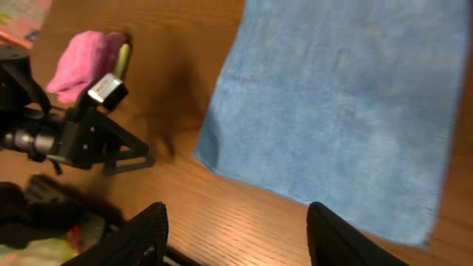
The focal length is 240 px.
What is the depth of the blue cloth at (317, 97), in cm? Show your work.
Actual size ~ 30.4 cm
Endpoints: (220, 77), (453, 125)
Size in the image = sqrt((453 - 220)**2 + (125 - 77)**2) = 238 px
Distance from the camera = focal length * actual size / size in the image = 240 * 30.4 / 238 = 30.7 cm
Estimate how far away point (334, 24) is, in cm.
33.4
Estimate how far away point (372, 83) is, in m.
0.293
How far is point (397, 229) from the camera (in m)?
0.247
